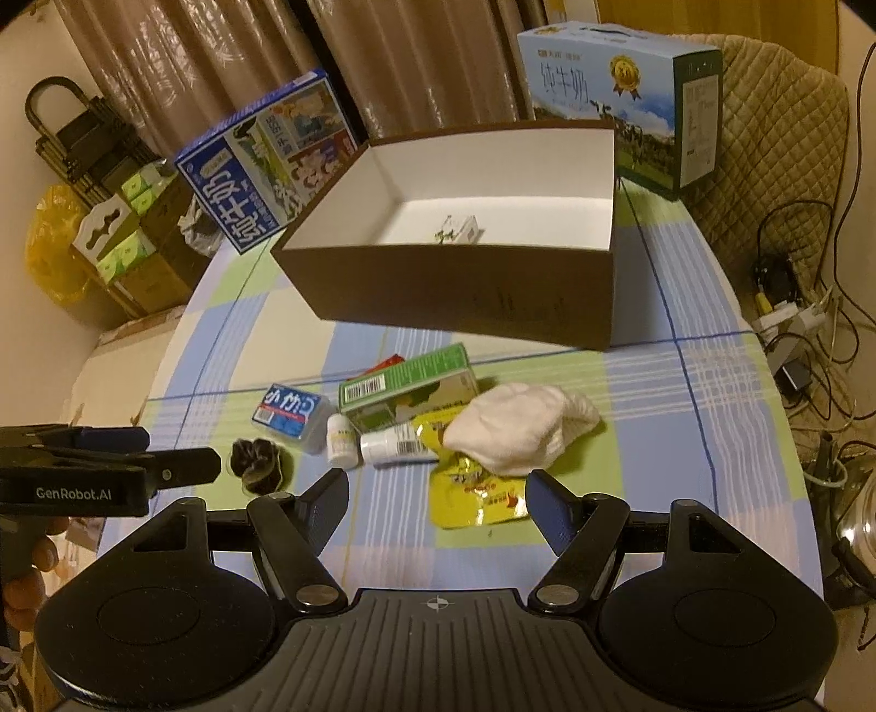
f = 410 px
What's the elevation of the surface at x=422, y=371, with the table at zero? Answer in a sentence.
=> Its height is 5.1cm.
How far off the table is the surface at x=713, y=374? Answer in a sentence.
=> It's 0.0cm up.
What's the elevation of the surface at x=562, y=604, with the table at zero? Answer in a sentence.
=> Its height is 24.1cm.
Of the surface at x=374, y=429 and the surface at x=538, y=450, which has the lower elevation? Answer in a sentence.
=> The surface at x=374, y=429 is lower.
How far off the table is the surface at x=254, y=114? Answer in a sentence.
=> It's 21.9cm up.
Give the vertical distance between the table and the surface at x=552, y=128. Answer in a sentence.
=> Its height is 10.9cm.
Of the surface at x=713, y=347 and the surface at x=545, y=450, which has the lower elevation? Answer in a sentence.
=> It's the surface at x=713, y=347.
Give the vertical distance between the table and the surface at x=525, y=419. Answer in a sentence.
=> It's 5.6cm up.
